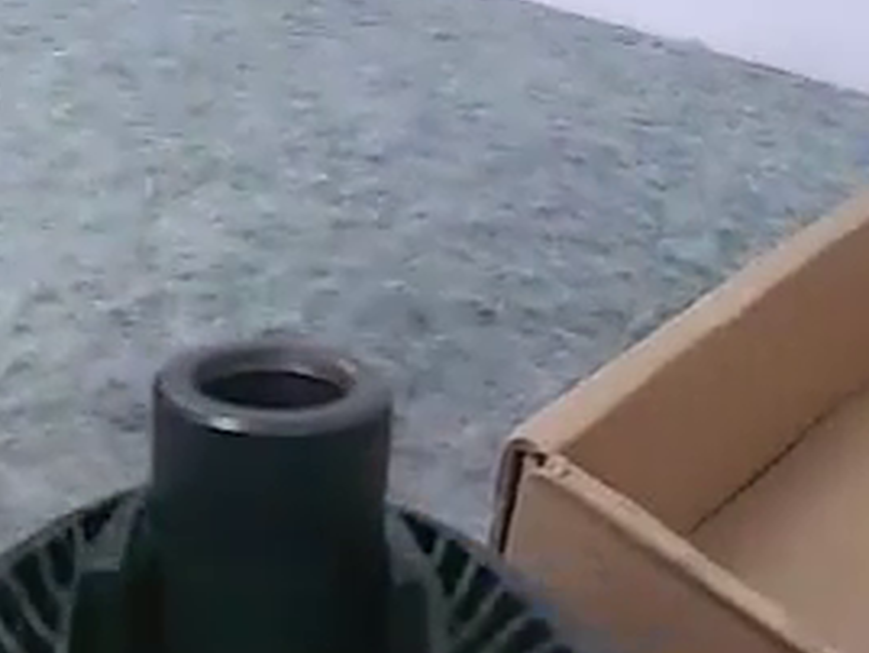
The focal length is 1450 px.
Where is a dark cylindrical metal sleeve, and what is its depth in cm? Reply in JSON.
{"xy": [272, 431], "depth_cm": 10.5}
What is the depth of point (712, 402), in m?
0.22
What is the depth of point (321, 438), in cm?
10.6
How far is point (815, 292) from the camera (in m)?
0.24
